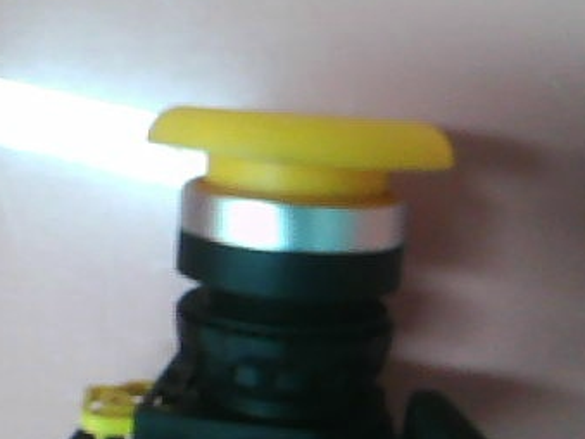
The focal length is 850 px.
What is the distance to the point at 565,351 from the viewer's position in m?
0.14

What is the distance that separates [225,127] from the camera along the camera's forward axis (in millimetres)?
96

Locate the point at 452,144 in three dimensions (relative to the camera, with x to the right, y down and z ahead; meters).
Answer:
(0.025, -0.012, 0.136)

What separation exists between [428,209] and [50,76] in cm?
6.5

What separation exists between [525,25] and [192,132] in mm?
63

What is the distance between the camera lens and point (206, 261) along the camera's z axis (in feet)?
0.33

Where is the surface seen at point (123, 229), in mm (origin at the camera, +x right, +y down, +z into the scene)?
(-28, 2, 139)

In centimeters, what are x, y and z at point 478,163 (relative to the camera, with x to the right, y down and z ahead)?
(2.9, -0.9, 13.6)

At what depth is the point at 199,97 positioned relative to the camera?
13.7cm

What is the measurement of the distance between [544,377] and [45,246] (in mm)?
84

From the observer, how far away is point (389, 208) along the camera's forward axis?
10.1 centimetres

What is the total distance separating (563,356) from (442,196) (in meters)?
0.03

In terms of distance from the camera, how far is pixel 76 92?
0.14m

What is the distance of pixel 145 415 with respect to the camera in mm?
98

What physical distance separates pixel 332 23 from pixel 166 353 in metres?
0.06

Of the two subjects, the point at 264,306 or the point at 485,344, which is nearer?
the point at 264,306

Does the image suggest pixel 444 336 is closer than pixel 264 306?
No

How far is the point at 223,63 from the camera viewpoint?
0.14 metres

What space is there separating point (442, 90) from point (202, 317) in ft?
0.19

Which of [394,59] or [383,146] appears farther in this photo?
[394,59]

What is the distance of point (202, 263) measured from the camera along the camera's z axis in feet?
0.33
